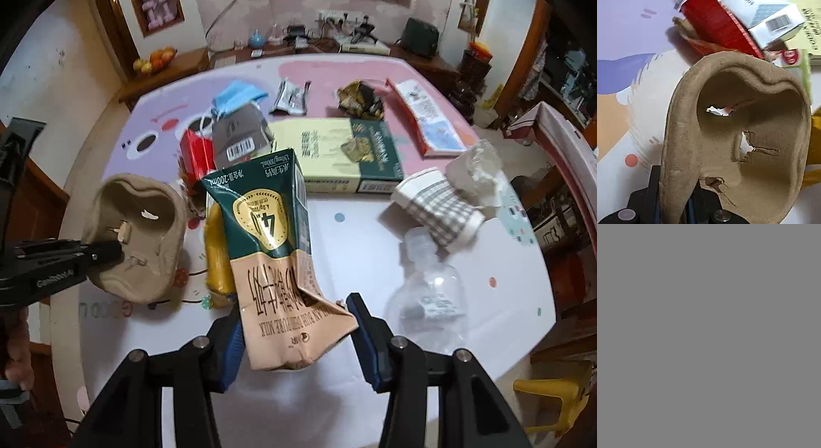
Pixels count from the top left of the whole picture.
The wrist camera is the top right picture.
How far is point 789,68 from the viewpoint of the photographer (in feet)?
0.66

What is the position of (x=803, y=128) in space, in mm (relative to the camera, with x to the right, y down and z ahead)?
(62, 10, 134)

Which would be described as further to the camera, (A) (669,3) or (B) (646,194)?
(A) (669,3)

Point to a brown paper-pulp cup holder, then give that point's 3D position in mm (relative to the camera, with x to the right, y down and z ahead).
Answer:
(742,140), at (24, 20, 157)

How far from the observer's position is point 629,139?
0.17 metres

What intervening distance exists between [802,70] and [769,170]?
0.361 feet

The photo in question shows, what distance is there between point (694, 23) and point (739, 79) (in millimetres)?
104

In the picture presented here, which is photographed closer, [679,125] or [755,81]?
[679,125]

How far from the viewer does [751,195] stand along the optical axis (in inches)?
5.04

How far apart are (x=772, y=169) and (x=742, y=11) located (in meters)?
0.14

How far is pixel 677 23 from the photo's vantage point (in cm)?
19.7

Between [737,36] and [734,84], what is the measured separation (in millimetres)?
75

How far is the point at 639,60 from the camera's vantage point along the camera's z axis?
19.2 cm

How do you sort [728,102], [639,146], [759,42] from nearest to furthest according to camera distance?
[728,102] → [639,146] → [759,42]

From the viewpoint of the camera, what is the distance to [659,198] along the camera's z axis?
0.09 metres

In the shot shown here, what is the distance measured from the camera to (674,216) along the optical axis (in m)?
0.08

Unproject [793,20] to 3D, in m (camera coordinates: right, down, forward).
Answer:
(0.086, -0.088, 0.193)

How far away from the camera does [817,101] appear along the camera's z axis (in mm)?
231
